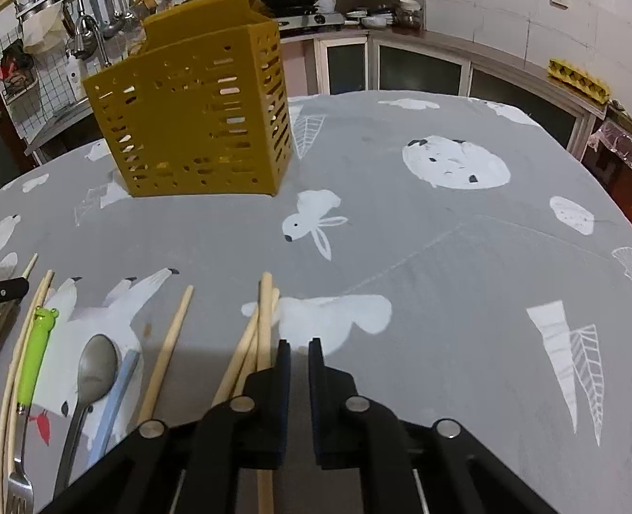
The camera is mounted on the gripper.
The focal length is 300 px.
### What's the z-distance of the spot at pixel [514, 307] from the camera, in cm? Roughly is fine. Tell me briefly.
The camera sees the spot at pixel [514, 307] at a depth of 15 cm.

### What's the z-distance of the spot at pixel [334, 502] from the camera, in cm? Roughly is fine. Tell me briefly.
The camera sees the spot at pixel [334, 502] at a depth of 9 cm.

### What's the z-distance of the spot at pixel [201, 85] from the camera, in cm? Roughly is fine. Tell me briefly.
The camera sees the spot at pixel [201, 85] at a depth of 16 cm.

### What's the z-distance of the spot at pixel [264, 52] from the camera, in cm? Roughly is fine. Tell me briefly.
The camera sees the spot at pixel [264, 52] at a depth of 17 cm.

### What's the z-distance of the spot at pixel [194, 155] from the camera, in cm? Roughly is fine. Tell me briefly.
The camera sees the spot at pixel [194, 155] at a depth of 21 cm.

